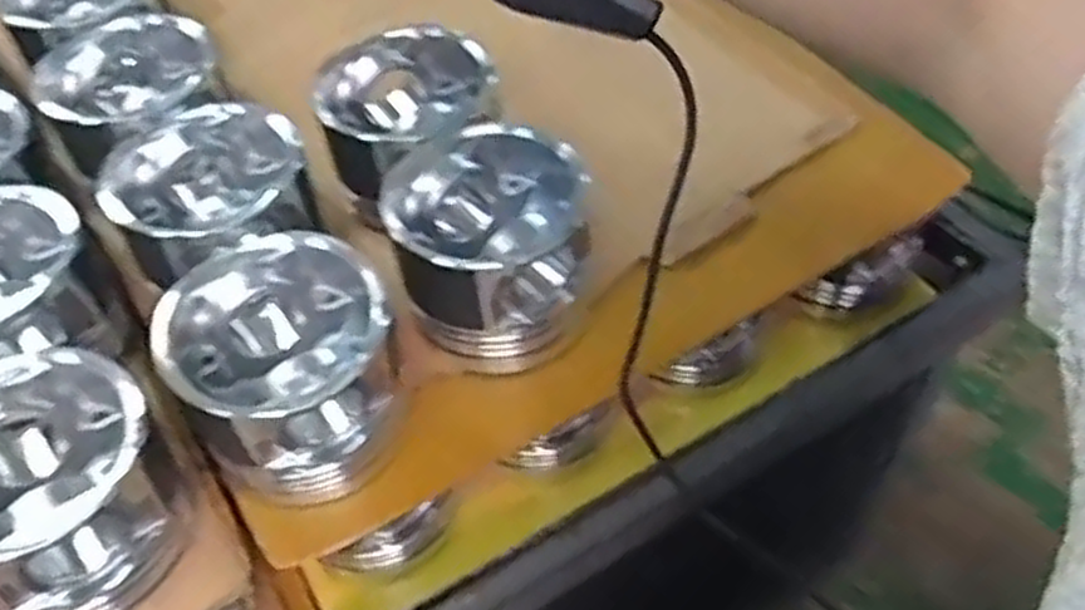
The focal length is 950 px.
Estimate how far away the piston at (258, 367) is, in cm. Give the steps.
Edges: (282, 232), (282, 504)
Actual size ≈ 14.7 cm
Size in the image = 504 - 232 = 272 px
Distance from the camera = focal length · actual size / size in the image = 950 · 14.7 / 272 = 51.3 cm
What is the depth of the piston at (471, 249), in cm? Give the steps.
Edges: (487, 122), (487, 373)
Actual size ≈ 14.8 cm
Size in the image = 373 - 122 = 251 px
Distance from the camera = focal length · actual size / size in the image = 950 · 14.8 / 251 = 56.0 cm
